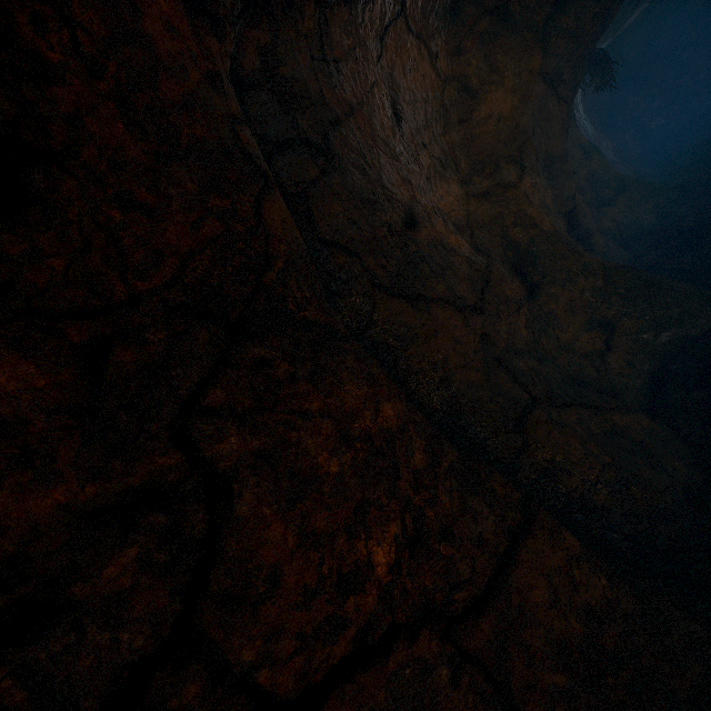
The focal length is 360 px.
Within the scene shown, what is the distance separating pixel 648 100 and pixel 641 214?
13545mm

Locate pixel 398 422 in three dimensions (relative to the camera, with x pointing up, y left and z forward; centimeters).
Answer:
(-44, -28, 233)

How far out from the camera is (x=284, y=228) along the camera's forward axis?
2.34m

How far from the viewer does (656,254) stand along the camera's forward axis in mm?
7059

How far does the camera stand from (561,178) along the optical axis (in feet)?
22.8

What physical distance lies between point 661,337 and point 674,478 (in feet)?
8.21

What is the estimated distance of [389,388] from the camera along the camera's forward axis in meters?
2.49

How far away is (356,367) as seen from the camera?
91.3 inches

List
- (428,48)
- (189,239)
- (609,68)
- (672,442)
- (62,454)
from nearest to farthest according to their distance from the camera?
(62,454) → (189,239) → (672,442) → (428,48) → (609,68)

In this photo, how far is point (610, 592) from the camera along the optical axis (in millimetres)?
2094

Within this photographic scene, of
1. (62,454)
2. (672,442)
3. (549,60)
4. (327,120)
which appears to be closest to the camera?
(62,454)

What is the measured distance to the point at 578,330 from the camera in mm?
4508

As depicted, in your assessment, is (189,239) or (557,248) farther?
(557,248)

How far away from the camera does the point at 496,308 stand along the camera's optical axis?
11.5 ft

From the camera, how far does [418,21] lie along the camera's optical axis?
11.3 feet

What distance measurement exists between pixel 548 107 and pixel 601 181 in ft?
13.6

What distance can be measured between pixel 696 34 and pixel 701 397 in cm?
2121

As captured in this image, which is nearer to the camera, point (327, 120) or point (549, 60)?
point (327, 120)

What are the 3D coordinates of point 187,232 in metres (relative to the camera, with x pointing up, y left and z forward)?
(0.61, 0.83, 1.76)

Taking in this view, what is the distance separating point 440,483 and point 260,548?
3.95 ft

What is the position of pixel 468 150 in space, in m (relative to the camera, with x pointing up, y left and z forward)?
(2.73, -1.50, 4.73)

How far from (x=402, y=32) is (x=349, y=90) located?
1.10m
